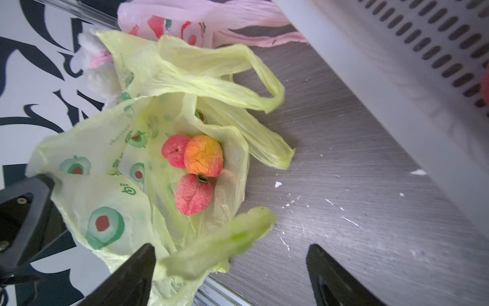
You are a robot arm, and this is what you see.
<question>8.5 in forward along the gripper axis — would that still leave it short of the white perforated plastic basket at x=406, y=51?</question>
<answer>No.</answer>
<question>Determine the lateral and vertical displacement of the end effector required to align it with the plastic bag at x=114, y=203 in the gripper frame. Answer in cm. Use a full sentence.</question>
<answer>The in-plane displacement from the gripper axis to the plastic bag at x=114, y=203 amounts to 14.0 cm to the left and 4.6 cm down.</answer>
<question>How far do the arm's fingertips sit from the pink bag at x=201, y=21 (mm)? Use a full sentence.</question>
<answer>Distance from the claw tips to the pink bag at x=201, y=21 is estimated at 289 mm.</answer>
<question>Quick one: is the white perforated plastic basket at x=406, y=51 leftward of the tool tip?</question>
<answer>No.</answer>
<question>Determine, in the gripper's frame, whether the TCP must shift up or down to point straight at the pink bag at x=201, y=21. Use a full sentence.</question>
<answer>In the tool frame, the vertical direction toward the pink bag at x=201, y=21 is up.</answer>
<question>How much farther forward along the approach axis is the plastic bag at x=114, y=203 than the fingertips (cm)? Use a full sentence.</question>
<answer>Projected onto the approach axis, the distance from the fingertips to the plastic bag at x=114, y=203 comes to 8.9 cm.</answer>
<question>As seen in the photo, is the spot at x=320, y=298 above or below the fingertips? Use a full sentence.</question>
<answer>In the photo, the spot at x=320, y=298 is below the fingertips.</answer>
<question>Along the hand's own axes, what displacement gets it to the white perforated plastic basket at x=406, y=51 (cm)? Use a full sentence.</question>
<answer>The fingertips will meet the white perforated plastic basket at x=406, y=51 after a gripper-frame move of 14.4 cm to the right, 9.6 cm up and 10.5 cm forward.</answer>
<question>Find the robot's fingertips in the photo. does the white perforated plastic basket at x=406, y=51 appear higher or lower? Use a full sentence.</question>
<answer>The white perforated plastic basket at x=406, y=51 is higher in the photo.</answer>
